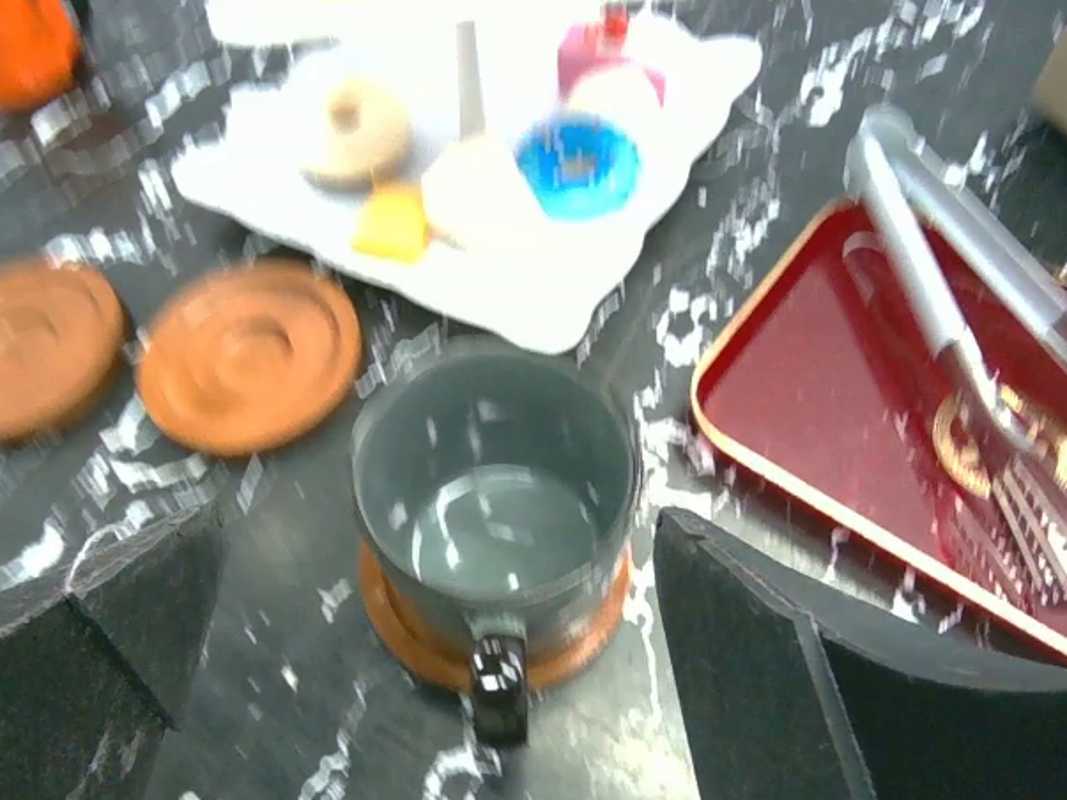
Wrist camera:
the brown saucer seen at (245, 376) width estimate	11 centimeters
greater camera distance (the dark cup seen at (496, 452), the red tray seen at (818, 388))	the red tray
camera-to-brown saucer seen at (245, 376) distance	37 centimeters
